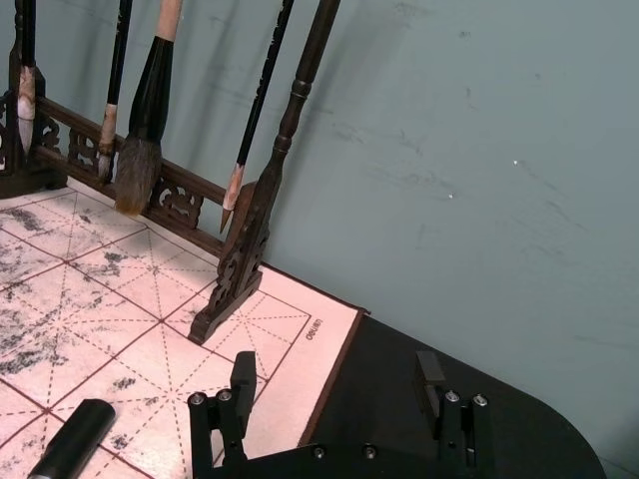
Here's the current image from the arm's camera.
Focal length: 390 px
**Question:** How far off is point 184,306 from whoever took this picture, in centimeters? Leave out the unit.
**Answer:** 34.1

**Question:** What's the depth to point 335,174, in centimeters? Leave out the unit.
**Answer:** 40.2

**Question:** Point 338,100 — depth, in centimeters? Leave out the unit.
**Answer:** 37.8

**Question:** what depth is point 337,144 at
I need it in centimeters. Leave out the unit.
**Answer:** 39.2

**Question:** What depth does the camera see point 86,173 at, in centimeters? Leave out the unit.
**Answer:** 35.5

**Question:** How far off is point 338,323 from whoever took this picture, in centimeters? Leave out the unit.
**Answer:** 39.4

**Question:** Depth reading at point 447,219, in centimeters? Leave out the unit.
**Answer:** 38.6

